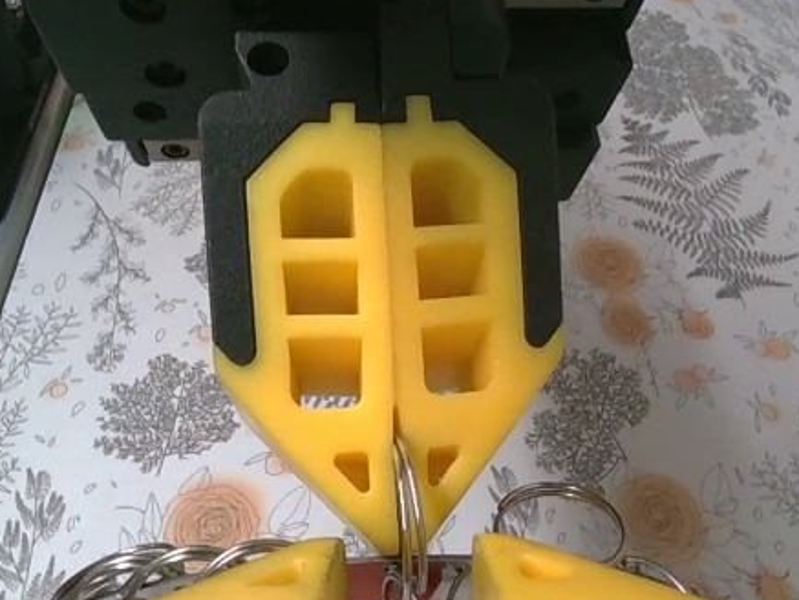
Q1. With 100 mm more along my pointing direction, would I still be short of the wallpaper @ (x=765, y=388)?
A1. yes

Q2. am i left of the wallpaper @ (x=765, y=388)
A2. yes

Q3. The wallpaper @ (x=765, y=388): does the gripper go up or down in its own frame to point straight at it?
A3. down

